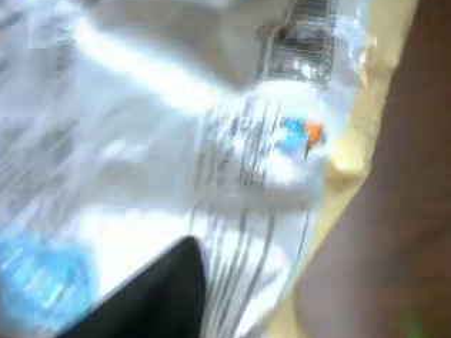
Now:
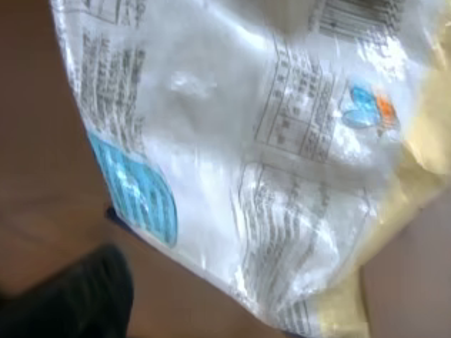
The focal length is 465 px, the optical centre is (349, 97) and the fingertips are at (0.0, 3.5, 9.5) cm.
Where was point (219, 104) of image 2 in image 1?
[156, 163]
